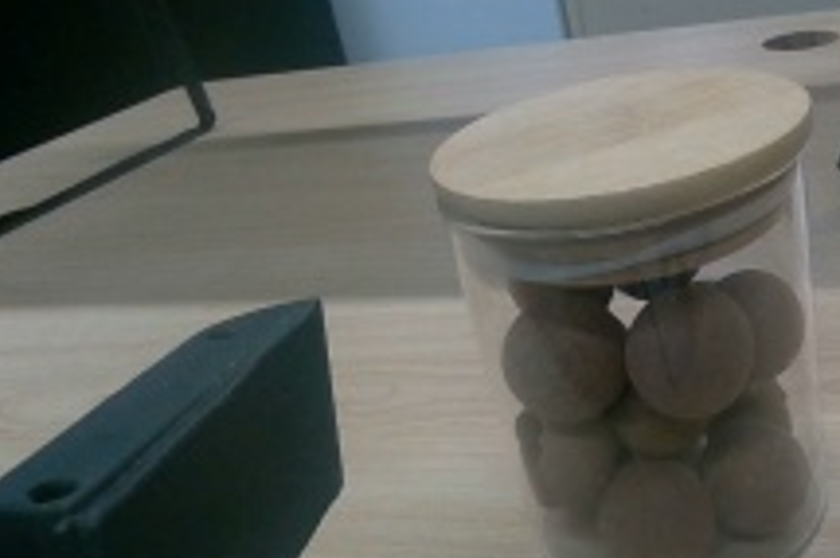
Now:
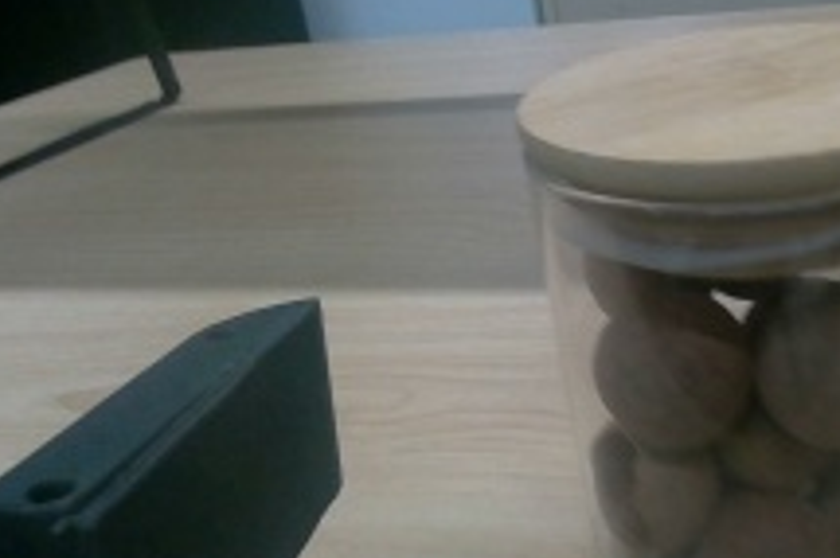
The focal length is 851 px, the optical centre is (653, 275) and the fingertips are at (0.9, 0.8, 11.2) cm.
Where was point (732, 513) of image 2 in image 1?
[625, 476]
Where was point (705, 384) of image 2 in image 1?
[577, 369]
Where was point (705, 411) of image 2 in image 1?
[579, 391]
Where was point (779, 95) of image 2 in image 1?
[626, 140]
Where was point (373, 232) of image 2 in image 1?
[380, 246]
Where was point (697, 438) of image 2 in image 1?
[581, 414]
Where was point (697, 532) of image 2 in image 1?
[595, 492]
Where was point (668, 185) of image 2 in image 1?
[524, 218]
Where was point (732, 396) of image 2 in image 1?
[606, 379]
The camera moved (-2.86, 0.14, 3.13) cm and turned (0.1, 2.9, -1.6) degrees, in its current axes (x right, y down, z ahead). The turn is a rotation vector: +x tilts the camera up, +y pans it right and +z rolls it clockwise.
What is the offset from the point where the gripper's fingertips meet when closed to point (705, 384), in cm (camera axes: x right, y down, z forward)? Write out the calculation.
In image 1: (577, 369)
Lens distortion: small
With the camera's turn undone = (577, 369) rotated by (-0.1, -2.9, 1.6) degrees = (531, 368)
Disparity in x = 531 − 705 = -174 px
Pixels from centre = 531 − 653 = -122 px
Depth = (focal length × move right − pixels from centre × move ahead) ÷ disparity = (851 × (-2.86) − (-122) × 3.13) ÷ (-174) = (-2433.86 − (-381.86)) ÷ (-174) = -2052 ÷ (-174) = 11.8 cm
Right of the camera = (x − centre x) × depth ÷ focal length = (705 − 653) × 11.8 ÷ 851 = 0.7 cm
Down from the camera = (y − centre y) × depth ÷ focal length = (384 − 275) × 11.8 ÷ 851 = 1.5 cm
Offset = (right, down, depth) − fingertips = (0.7, 1.5, 11.8) − (0.9, 0.8, 11.2) = (-0.2, 0.7, 0.6) cm
Is that point where the fingertips would close? yes
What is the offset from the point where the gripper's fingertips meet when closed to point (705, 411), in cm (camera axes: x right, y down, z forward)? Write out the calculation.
In image 1: (579, 391)
Lens distortion: small
With the camera's turn undone = (579, 391) rotated by (-0.1, -2.9, 1.6) degrees = (532, 390)
Disparity in x = 532 − 705 = -173 px
Pixels from centre = 532 − 653 = -121 px
Depth = (focal length × move right − pixels from centre × move ahead) ÷ disparity = (851 × (-2.86) − (-121) × 3.13) ÷ (-173) = (-2433.86 − (-378.73)) ÷ (-173) = -2055.13 ÷ (-173) = 11.9 cm
Right of the camera = (x − centre x) × depth ÷ focal length = (705 − 653) × 11.9 ÷ 851 = 0.7 cm
Down from the camera = (y − centre y) × depth ÷ focal length = (411 − 275) × 11.9 ÷ 851 = 1.9 cm
Offset = (right, down, depth) − fingertips = (0.7, 1.9, 11.9) − (0.9, 0.8, 11.2) = (-0.2, 1.1, 0.7) cm
Is that point where the fingertips would close? maybe
